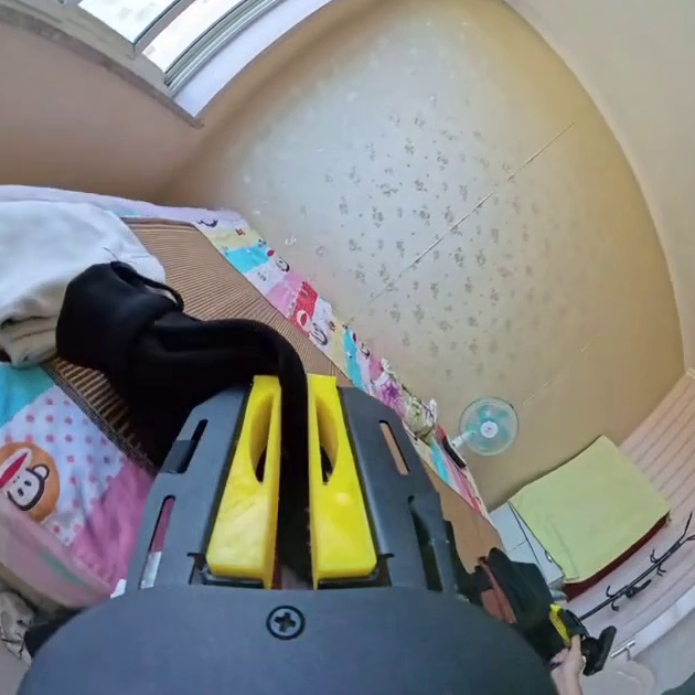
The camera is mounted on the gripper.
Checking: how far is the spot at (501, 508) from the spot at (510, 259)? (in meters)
About 1.864 m
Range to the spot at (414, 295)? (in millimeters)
About 1794 mm
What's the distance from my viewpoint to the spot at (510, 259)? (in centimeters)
About 174.4 cm
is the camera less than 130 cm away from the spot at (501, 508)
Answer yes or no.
No
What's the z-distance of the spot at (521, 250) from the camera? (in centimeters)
About 172.9 cm
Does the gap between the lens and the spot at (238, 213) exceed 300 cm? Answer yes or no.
No
